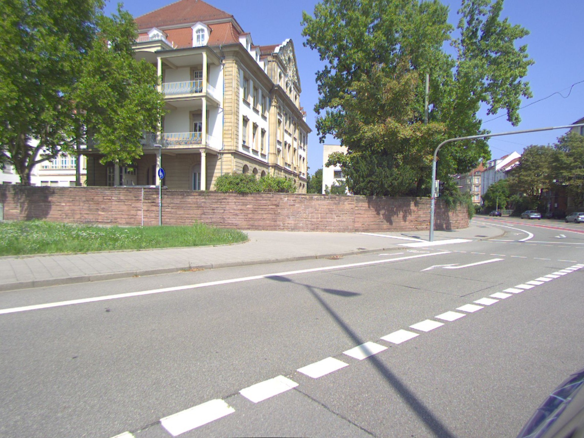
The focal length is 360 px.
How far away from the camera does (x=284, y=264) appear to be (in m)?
10.4

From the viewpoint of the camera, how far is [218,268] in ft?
30.8

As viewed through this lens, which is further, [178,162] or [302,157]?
[302,157]

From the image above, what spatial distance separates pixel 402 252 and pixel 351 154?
11.8m

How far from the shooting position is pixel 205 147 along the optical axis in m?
30.7

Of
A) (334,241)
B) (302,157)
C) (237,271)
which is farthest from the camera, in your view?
(302,157)

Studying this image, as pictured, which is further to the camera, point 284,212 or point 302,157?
point 302,157

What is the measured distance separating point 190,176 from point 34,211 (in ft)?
46.1

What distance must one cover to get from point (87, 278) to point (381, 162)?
19.6m

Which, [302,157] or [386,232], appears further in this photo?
[302,157]

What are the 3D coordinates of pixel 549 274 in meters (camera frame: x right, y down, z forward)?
(6.27, 1.30, 9.27)

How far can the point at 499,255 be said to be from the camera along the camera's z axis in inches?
529

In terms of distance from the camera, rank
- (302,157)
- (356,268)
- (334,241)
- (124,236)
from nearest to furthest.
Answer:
1. (356,268)
2. (124,236)
3. (334,241)
4. (302,157)

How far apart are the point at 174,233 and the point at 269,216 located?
27.6ft

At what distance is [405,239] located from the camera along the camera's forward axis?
19224 millimetres

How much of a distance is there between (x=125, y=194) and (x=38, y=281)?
15.3 m

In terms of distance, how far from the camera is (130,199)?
69.0 ft

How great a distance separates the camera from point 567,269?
1001cm

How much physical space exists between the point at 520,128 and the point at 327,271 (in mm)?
14344

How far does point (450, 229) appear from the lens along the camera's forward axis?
90.0 ft

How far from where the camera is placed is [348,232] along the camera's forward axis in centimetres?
2169

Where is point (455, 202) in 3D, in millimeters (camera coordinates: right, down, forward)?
(12736, -1265, 29205)

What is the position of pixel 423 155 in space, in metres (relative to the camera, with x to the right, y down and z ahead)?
(8.40, -3.91, 23.71)
